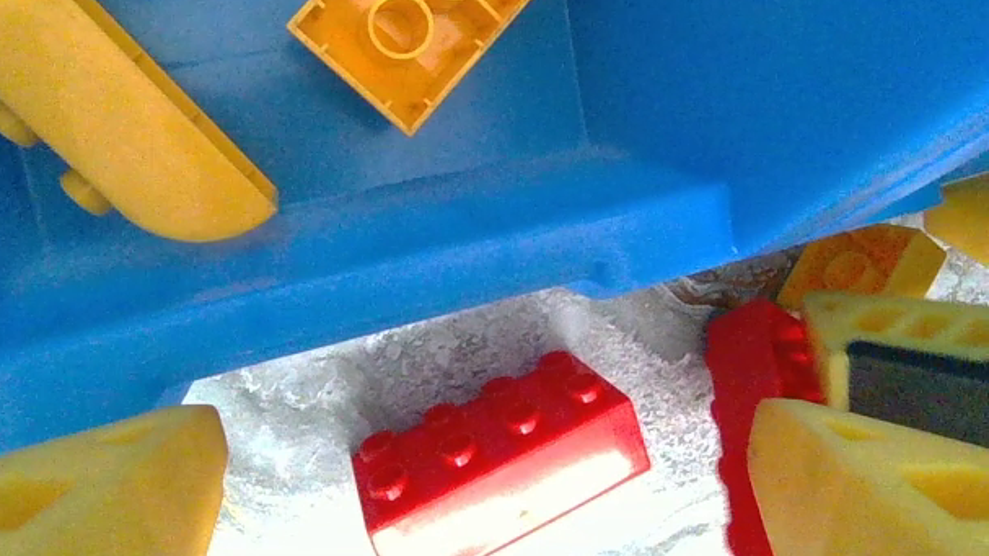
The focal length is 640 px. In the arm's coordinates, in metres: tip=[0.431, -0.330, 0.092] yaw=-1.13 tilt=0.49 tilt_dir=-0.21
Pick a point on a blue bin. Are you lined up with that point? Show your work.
Blue bin: pixel (484, 247)
Spot straight below the gripper: (399, 323)
Error right in the picture: about 0.004 m
Error up in the picture: about 0.027 m
Picture right, in the arm's axes = (cos(yaw), sin(yaw)) = (cos(-1.13), sin(-1.13)) = (0.427, -0.904)
Picture up, in the arm's axes = (-sin(yaw), cos(yaw)) = (0.904, 0.427)
Move = error right * picture right + error up * picture up = 0.004 * (0.427, -0.904) + 0.027 * (0.904, 0.427) = (0.026, 0.008) m
New position = tip + move = (0.431, -0.330) + (0.026, 0.008) = (0.457, -0.322) m
Distance to move = sqrt(0.026^2 + 0.008^2) = 0.027 m
Lined up (within 0.02 m)? 0.027 >= 0.02, so no
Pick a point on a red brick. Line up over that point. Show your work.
Red brick: pixel (501, 458)
Spot straight below the gripper: (399, 323)
Error right in the picture: about 0.016 m
Error up in the picture: about -0.024 m
Picture right, in the arm's axes = (cos(yaw), sin(yaw)) = (cos(-1.13), sin(-1.13)) = (0.427, -0.904)
Picture up, in the arm's axes = (-sin(yaw), cos(yaw)) = (0.904, 0.427)
Move = error right * picture right + error up * picture up = 0.016 * (0.427, -0.904) + (-0.024) * (0.904, 0.427) = (-0.015, -0.025) m
New position = tip + move = (0.431, -0.330) + (-0.015, -0.025) = (0.416, -0.355) m
Distance to move = sqrt((-0.015)^2 + (-0.025)^2) = 0.029 m
Lined up already (within 0.02 m)? 0.029 >= 0.02, so no
